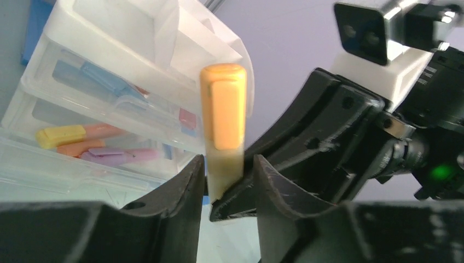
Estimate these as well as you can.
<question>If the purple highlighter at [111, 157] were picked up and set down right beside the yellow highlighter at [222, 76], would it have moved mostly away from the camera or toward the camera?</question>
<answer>toward the camera</answer>
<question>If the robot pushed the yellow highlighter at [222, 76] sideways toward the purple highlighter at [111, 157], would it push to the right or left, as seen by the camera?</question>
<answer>left</answer>
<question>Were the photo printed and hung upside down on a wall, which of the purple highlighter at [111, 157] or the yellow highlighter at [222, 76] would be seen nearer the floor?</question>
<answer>the yellow highlighter</answer>
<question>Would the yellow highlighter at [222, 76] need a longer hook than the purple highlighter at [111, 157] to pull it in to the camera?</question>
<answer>no</answer>
